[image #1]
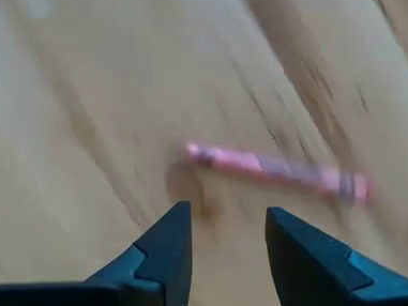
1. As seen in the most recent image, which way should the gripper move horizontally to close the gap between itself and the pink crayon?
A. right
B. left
A
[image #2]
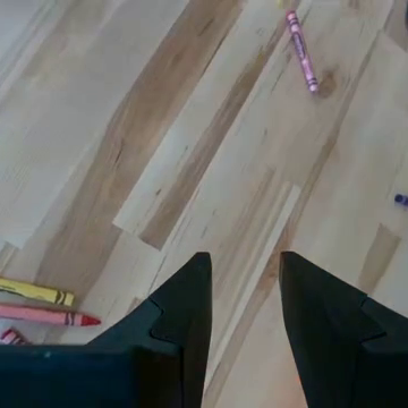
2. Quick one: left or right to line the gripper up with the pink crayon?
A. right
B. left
A
